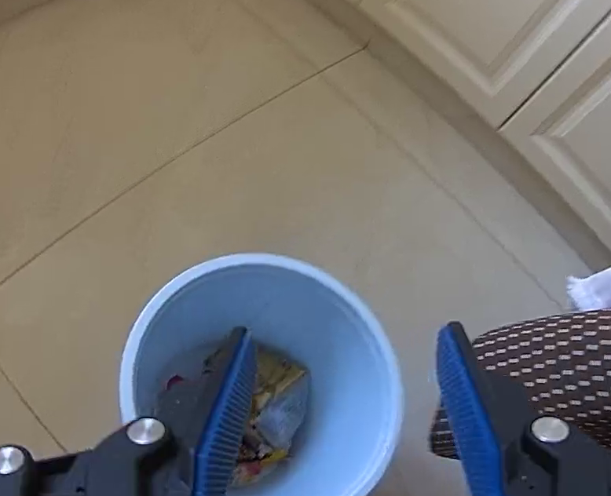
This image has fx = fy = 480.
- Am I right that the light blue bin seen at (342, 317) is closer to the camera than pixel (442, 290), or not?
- yes
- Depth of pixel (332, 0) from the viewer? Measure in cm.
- about 101cm
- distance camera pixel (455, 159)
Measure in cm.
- about 97cm
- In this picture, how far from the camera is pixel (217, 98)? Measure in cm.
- about 84cm
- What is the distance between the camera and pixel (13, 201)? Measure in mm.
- about 636mm
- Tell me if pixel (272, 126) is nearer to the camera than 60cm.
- no
